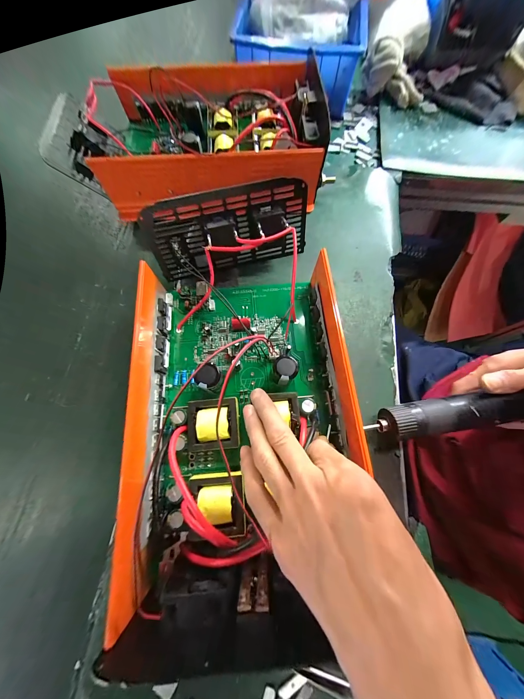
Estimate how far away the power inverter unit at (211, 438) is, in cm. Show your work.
Edge pixels: (319, 253), (273, 669)
True span: about 38.9 cm
Apparent span = sqrt((319 - 273)^2 + (669 - 253)^2) = 419 px
Focal length: about 220 px
Distance from the camera = focal length * true span / apparent span = 220 * 38.9 / 419 = 20.4 cm
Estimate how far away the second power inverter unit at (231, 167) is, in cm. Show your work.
Edge pixels: (85, 160), (327, 149)
True span: about 33.8 cm
Apparent span = sqrt((327 - 85)^2 + (160 - 149)^2) = 242 px
Distance from the camera = focal length * true span / apparent span = 220 * 33.8 / 242 = 30.7 cm
